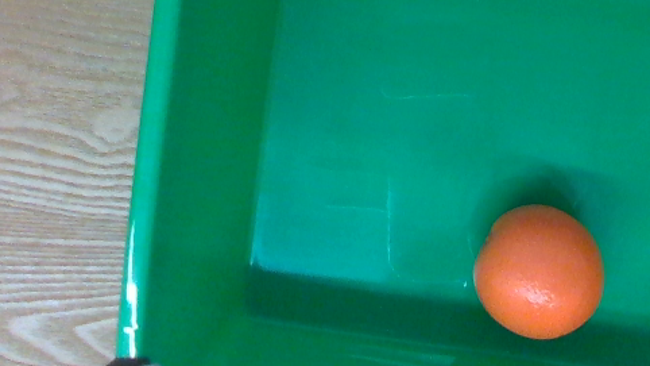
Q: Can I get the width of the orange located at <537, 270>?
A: 6.8 centimeters
